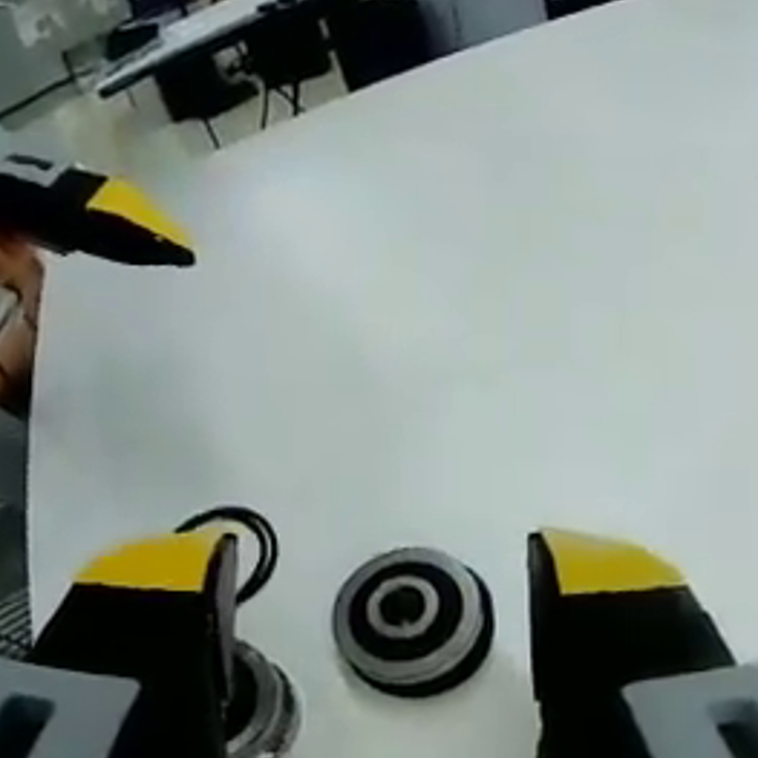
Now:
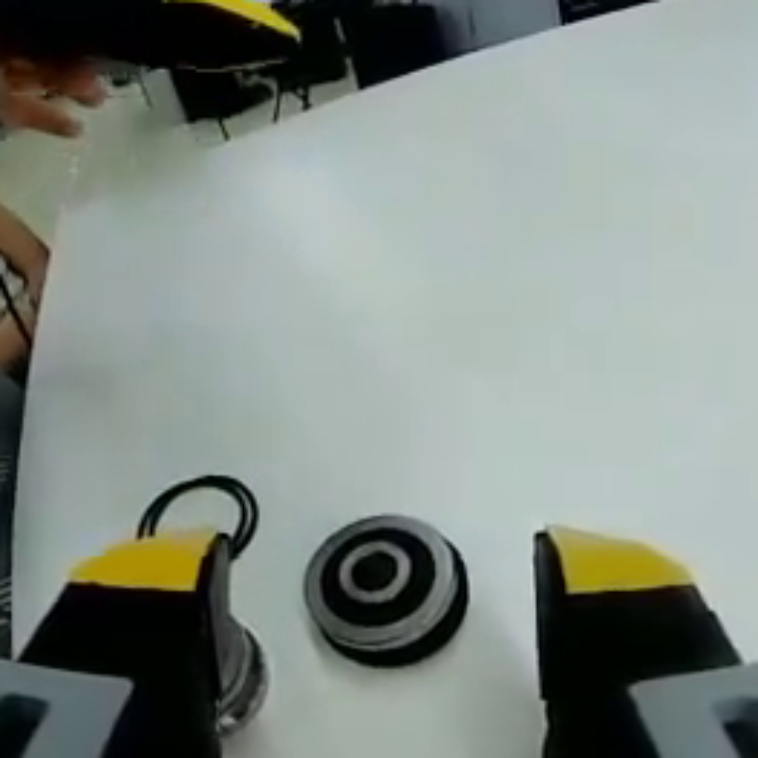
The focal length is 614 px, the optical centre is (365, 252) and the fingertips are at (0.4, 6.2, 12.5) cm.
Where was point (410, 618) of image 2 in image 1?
[439, 651]
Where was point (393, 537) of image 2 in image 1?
[419, 571]
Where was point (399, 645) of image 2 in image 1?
[429, 678]
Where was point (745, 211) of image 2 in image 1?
[746, 215]
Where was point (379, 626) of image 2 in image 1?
[409, 661]
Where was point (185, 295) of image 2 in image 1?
[184, 317]
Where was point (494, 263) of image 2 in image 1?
[496, 276]
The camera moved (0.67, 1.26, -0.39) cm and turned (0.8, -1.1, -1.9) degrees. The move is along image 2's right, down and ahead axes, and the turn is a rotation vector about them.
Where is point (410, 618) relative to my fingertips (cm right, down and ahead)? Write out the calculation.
In image 1: (439, 651)
Lens distortion: too large to triangulate
Depth ≈ 13.4 cm
Right of the camera ≈ 1.1 cm
Down from the camera ≈ 9.2 cm
From the fingertips = (right, down, depth) - fingertips = (1.1, 9.2, 13.4) - (0.4, 6.2, 12.5) = (0.7, 3.0, 0.9) cm
Between the fingers? no
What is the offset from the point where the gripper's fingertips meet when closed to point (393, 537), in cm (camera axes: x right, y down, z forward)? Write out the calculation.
In image 1: (419, 571)
Lens distortion: too large to triangulate
Depth ≈ 15.6 cm
Right of the camera ≈ 0.8 cm
Down from the camera ≈ 7.9 cm
From the fingertips = (right, down, depth) - fingertips = (0.8, 7.9, 15.6) - (0.4, 6.2, 12.5) = (0.4, 1.7, 3.1) cm
Between the fingers? no
